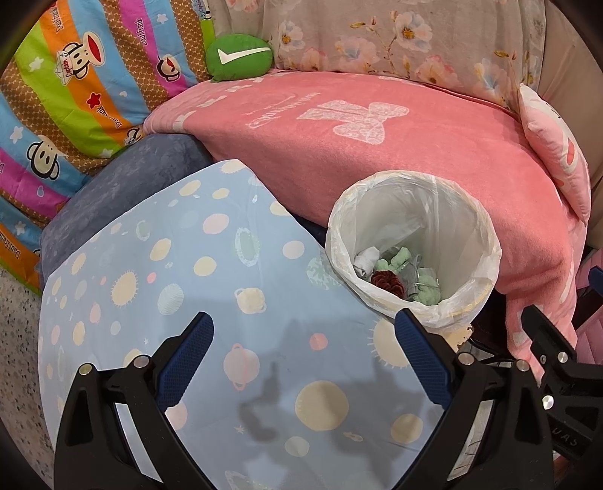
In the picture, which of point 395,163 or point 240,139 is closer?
point 395,163

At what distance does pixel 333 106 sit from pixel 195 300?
547 mm

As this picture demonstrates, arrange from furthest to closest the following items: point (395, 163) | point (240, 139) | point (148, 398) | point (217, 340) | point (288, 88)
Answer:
point (288, 88)
point (240, 139)
point (395, 163)
point (217, 340)
point (148, 398)

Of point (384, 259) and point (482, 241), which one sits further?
point (384, 259)

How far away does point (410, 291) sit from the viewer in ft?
1.267

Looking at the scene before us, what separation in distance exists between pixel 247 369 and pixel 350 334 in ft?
0.385

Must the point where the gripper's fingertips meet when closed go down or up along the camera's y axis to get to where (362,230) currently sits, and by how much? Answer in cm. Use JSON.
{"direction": "up", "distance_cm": 6.0}

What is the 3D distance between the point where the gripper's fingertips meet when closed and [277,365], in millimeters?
129

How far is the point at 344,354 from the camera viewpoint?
0.220m

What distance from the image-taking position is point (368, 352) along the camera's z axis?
0.217 m

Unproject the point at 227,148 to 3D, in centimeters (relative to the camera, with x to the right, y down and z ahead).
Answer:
(-21.1, -27.3, 59.5)

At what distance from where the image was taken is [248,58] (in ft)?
2.873

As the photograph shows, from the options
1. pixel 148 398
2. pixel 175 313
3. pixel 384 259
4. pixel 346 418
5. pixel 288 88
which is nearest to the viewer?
pixel 148 398

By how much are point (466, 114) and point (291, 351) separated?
0.779 metres

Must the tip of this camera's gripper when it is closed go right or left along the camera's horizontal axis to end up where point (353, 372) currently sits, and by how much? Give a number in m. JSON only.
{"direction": "right", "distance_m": 0.053}

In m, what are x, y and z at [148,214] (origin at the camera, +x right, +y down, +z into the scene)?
(-0.317, -0.062, 0.400)

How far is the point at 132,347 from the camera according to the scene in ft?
0.759

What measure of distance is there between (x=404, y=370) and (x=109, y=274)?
478 mm

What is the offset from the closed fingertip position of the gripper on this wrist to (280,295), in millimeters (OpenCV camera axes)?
(-25, 26, 139)

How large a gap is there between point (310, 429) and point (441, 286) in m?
0.353

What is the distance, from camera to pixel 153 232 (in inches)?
14.27

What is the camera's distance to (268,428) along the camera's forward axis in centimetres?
17.5

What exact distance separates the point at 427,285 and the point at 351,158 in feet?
0.892

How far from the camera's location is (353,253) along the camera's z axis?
42.1 cm

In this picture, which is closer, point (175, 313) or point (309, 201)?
point (175, 313)

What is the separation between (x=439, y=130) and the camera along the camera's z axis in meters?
0.432

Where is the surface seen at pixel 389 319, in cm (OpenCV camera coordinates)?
(9.8, 8.3, 23.7)
